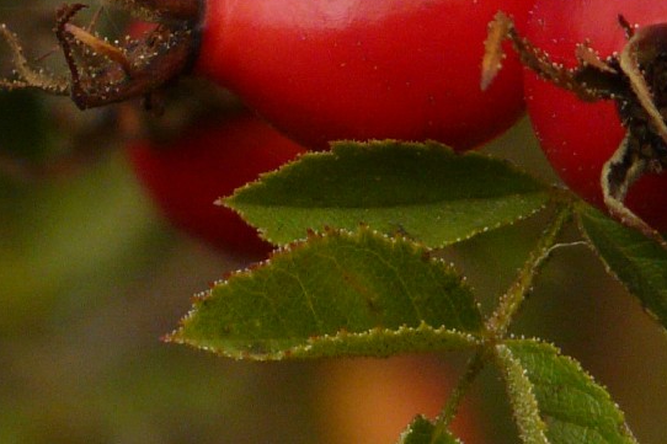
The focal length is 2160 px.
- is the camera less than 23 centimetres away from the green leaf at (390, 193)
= yes
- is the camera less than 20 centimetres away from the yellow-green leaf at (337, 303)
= yes
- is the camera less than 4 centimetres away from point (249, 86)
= no
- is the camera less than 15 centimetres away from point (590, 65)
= yes
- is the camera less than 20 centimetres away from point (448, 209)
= yes
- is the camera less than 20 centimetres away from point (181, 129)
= yes
